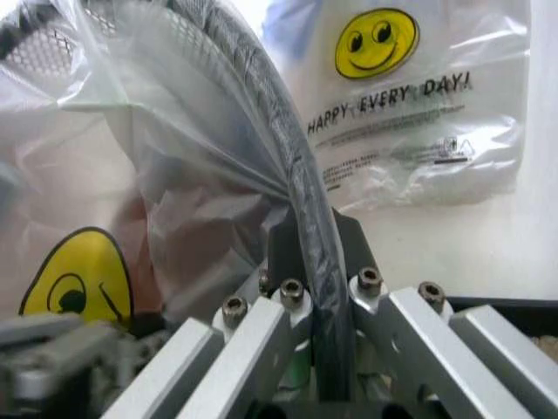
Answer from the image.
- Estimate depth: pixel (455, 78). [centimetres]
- Around 34.0 cm
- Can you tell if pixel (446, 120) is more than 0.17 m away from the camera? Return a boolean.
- True
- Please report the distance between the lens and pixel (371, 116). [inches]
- Around 15.5 in
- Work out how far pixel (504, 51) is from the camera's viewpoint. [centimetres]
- Around 30.5 cm
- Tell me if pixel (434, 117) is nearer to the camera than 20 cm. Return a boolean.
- False
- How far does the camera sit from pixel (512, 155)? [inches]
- Around 13.1 in
